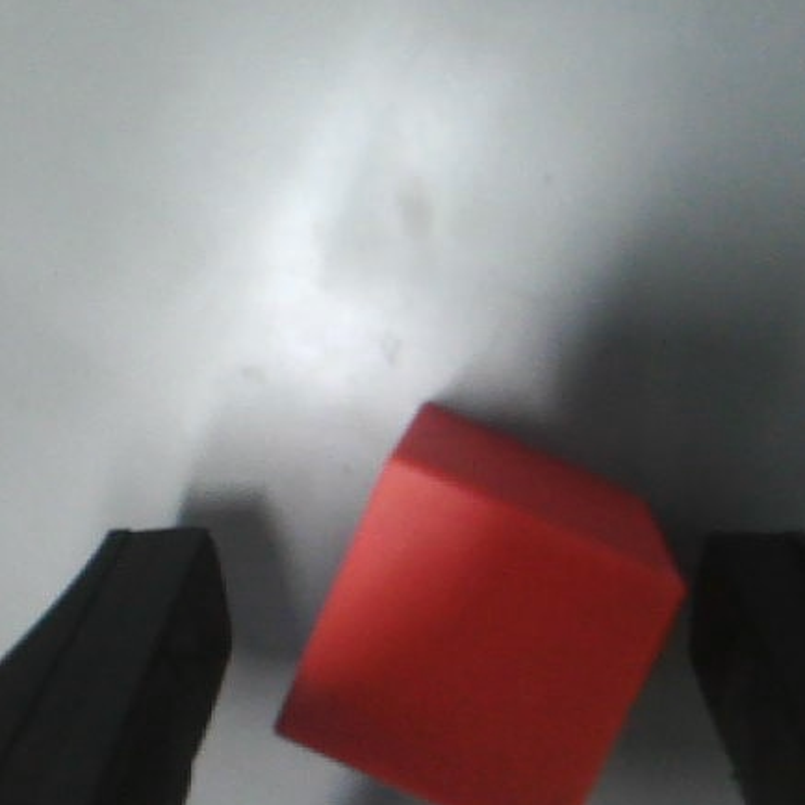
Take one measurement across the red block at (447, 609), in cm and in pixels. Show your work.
True size: about 3.5 cm
Edge pixels: (344, 564), (635, 693)
Apparent size = sqrt((635 - 344)^2 + (693 - 564)^2) = 318 px
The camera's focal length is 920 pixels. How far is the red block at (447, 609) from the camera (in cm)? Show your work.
Distance from the camera = focal length * true size / apparent size = 920 * 3.5 / 318 = 10.1 cm
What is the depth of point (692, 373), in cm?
13.3
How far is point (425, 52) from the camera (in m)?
0.133
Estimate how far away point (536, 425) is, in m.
0.137
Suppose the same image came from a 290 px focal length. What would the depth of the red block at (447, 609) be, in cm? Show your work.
Distance from the camera = focal length * true size / apparent size = 290 * 3.5 / 318 = 3.2 cm
